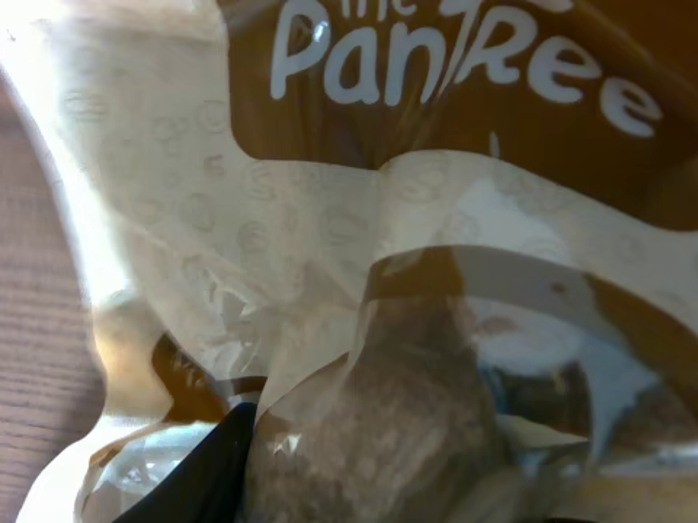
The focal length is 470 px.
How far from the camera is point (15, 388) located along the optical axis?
0.416 feet

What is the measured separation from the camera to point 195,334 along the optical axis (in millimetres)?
110

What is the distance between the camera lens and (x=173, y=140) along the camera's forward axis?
0.100m

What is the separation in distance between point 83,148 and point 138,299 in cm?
3.6

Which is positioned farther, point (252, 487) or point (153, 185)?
point (153, 185)

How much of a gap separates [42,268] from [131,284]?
0.027 metres

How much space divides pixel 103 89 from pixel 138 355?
61 millimetres

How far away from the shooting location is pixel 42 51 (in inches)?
3.80

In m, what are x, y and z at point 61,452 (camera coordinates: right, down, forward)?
(-0.083, 0.055, 0.132)

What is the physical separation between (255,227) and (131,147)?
3.1 cm

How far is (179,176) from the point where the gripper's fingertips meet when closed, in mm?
63

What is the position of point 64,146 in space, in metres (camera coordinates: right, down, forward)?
(-0.063, -0.025, 0.101)

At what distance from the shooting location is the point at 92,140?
0.328 ft

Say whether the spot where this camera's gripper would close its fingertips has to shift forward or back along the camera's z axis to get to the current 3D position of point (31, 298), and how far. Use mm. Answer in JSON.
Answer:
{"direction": "forward", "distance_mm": 23}

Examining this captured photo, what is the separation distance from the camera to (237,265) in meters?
0.105

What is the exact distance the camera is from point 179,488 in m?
0.062

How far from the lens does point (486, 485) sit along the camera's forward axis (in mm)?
61

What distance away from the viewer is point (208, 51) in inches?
3.75

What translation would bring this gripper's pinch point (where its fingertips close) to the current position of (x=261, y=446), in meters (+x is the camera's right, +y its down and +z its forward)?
(-0.011, -0.003, -0.018)

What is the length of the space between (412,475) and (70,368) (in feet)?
0.325

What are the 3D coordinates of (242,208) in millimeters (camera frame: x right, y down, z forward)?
(-24, -12, 103)

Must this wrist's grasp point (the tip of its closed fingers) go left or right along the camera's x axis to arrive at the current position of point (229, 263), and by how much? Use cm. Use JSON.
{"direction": "left", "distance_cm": 2.3}

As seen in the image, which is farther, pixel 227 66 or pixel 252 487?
pixel 227 66

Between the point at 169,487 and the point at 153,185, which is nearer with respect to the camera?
the point at 169,487
